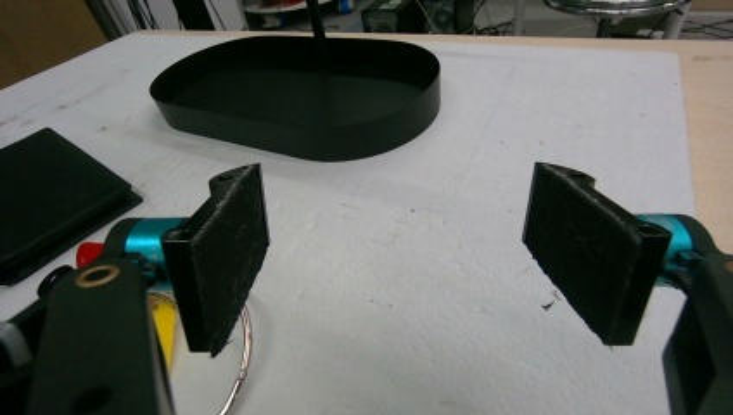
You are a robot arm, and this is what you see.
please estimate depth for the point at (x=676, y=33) 55.5in.
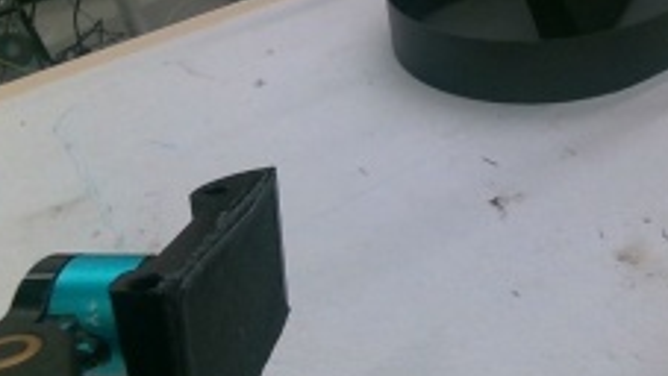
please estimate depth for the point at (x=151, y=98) 13.6in.
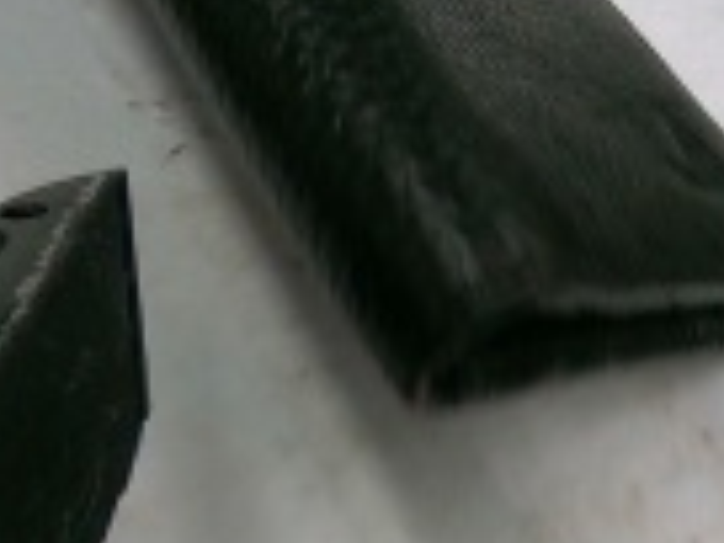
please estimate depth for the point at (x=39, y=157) 6.8in.
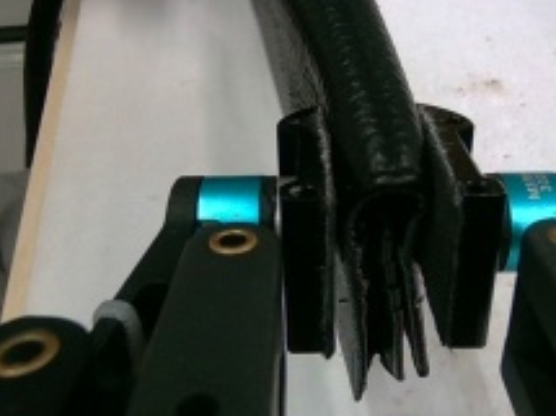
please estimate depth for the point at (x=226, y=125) 10.3in.
